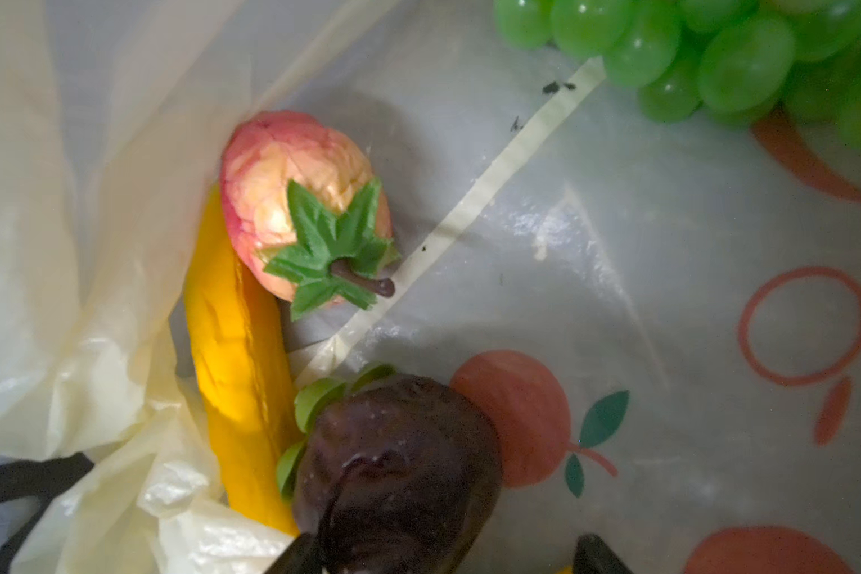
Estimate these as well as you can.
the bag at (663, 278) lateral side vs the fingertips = Right.
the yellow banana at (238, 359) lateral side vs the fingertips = Left.
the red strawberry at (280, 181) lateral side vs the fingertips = Left.
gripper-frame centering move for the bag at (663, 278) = Right by 6.8 centimetres and up by 4.9 centimetres.
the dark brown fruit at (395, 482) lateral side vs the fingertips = Left.
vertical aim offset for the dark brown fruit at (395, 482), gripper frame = Up by 1.3 centimetres.
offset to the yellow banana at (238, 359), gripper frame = Left by 6.8 centimetres, up by 2.5 centimetres and forward by 4.7 centimetres.
